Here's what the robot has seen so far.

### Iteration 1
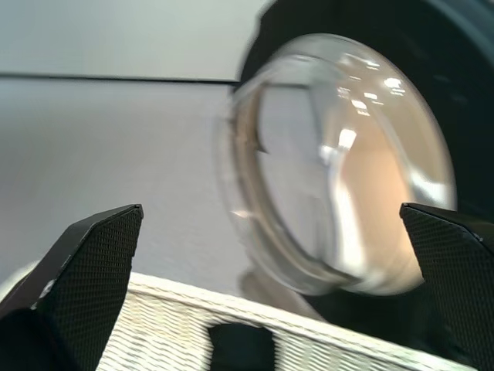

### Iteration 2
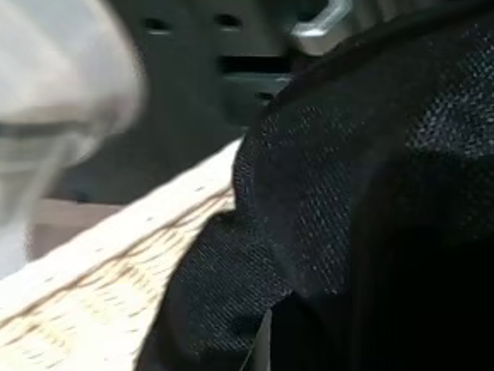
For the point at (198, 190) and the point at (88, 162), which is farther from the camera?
The point at (88, 162)
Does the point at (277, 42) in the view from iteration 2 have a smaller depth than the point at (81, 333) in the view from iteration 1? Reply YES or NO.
NO
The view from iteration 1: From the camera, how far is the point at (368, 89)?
0.252 m
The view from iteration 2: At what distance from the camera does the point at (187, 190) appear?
0.275 m
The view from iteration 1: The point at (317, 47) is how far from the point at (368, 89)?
0.071 m
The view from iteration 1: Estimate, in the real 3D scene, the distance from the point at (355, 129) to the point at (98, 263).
0.231 m
